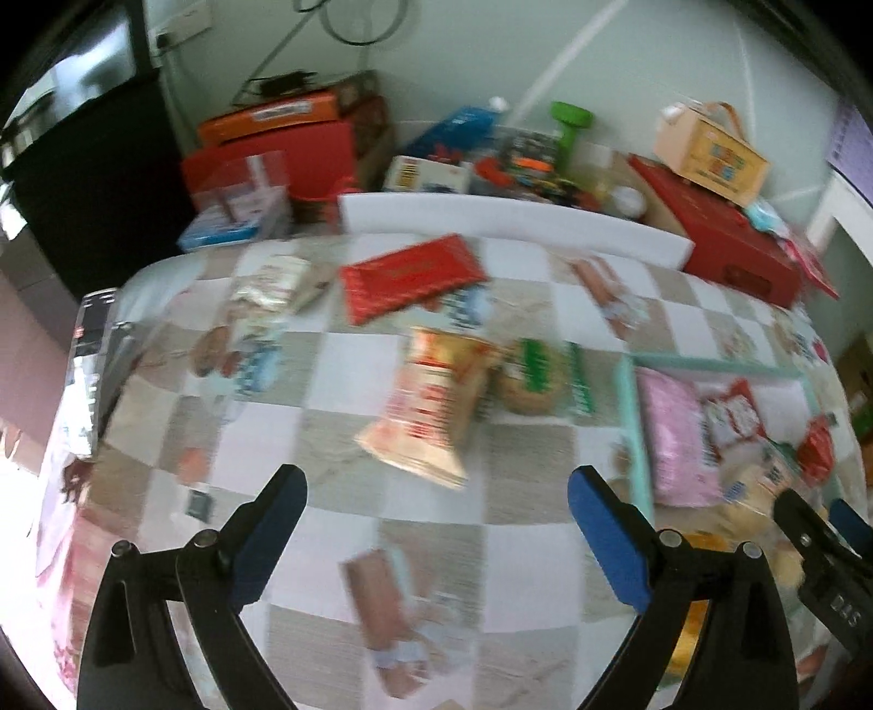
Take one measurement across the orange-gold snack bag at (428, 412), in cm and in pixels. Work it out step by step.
Physical span ≈ 8.6 cm
Endpoints: (406, 470), (460, 334)
Span in the image = √((460 - 406)² + (470 - 334)²) = 146 px
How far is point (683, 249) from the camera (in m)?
0.295
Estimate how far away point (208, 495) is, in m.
0.179
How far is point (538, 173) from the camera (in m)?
0.423
